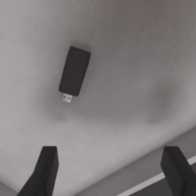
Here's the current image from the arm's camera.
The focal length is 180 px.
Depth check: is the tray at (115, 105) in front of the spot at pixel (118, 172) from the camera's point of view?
yes
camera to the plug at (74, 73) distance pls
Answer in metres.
0.121 m
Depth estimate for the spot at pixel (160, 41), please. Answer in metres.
0.117 m
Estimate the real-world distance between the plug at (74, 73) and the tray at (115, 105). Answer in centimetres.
4.0 cm
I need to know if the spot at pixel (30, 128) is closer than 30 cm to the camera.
yes
